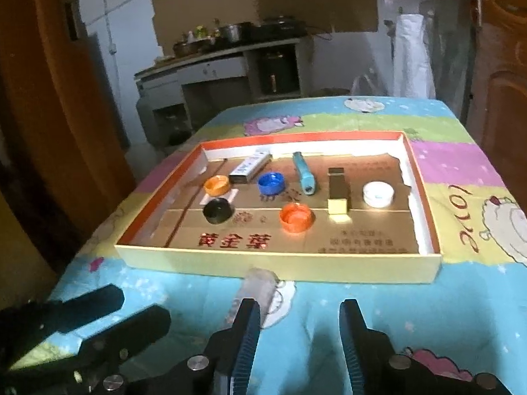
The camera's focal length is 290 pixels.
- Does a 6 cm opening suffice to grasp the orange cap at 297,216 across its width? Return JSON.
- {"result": true}
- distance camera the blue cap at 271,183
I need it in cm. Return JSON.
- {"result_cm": 32.2}
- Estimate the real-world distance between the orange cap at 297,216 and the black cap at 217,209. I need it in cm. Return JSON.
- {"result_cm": 8.5}
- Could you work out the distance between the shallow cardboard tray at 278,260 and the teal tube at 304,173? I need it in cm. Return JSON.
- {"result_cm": 12.3}
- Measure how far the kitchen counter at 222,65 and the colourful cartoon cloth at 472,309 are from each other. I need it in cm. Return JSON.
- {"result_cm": 185.2}
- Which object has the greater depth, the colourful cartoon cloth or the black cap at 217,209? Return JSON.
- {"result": "black cap"}
